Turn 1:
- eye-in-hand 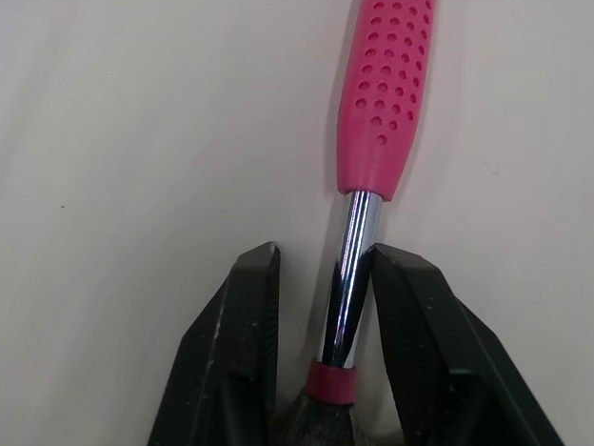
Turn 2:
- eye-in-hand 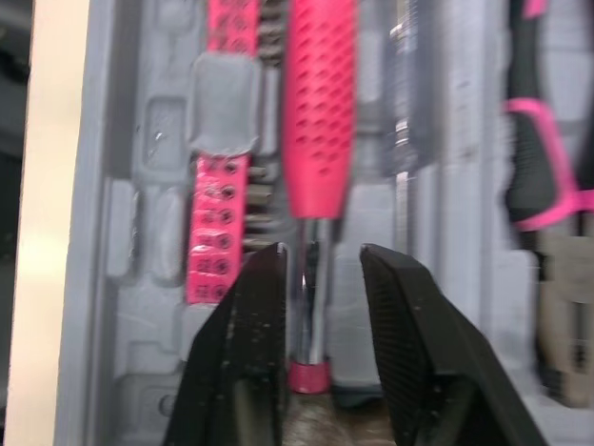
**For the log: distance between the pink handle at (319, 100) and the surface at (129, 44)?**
68 mm.

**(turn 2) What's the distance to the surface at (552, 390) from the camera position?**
122 mm.

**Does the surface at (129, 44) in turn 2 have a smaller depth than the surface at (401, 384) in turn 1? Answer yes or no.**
No.

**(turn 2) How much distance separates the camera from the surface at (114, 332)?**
117 mm.

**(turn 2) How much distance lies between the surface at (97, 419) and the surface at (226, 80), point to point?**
111 mm.

